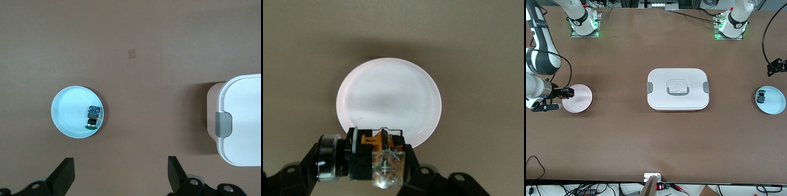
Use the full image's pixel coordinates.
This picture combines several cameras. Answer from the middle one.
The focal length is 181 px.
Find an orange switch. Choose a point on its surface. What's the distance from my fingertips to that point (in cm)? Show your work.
Where the fingertips would meet: at (364, 152), depth ~ 16.4 cm
Orange switch: at (373, 158), depth ~ 12.4 cm
Ahead = object depth - fingertip depth = 12.4 - 16.4 = -4.0 cm
Right of the fingertips ~ 0.8 cm
Down from the fingertips ~ -1.0 cm
Straight-line distance = sqrt(ahead**2 + right**2 + down**2) = sqrt((-4.0)**2 + 0.8**2 + (-1.0)**2) = 4.2 cm
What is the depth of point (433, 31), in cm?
28.7
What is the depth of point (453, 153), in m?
0.36
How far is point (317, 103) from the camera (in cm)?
34.6
